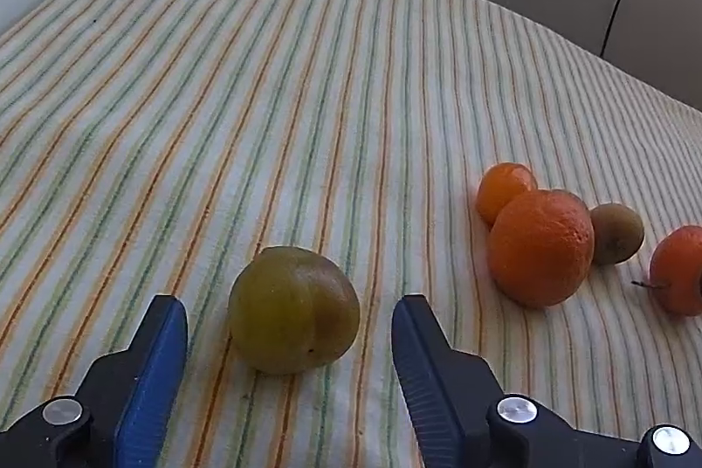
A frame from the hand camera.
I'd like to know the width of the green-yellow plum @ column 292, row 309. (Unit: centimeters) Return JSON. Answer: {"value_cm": 3.2}
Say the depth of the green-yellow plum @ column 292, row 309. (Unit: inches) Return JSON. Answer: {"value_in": 4.6}
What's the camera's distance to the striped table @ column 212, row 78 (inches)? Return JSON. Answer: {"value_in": 8.3}
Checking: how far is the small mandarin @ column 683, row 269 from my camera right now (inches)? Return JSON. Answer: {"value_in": 6.7}
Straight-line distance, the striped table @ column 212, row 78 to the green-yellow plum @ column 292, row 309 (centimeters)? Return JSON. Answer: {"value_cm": 12.1}
